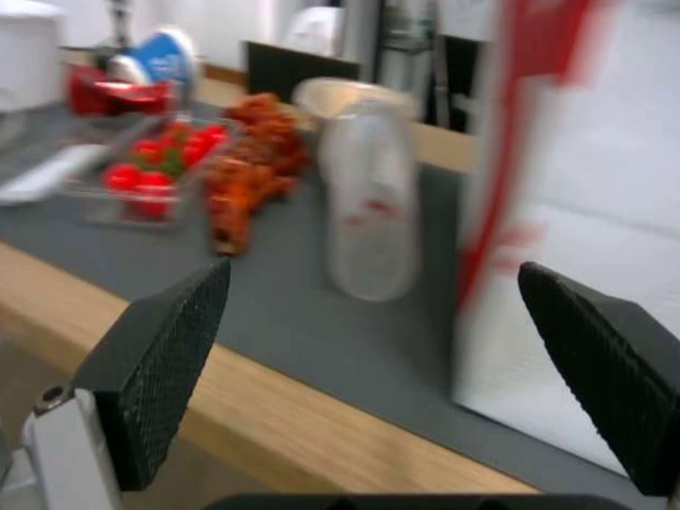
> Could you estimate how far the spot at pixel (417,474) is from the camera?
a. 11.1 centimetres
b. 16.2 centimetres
b.
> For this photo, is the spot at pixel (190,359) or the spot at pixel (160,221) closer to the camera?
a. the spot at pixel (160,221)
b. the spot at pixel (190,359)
b.
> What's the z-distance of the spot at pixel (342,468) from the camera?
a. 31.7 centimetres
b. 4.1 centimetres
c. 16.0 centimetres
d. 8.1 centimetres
c.
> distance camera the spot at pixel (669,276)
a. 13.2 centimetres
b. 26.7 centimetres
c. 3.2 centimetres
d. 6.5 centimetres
a.
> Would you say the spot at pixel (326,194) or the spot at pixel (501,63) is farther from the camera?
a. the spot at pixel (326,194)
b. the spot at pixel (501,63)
a.
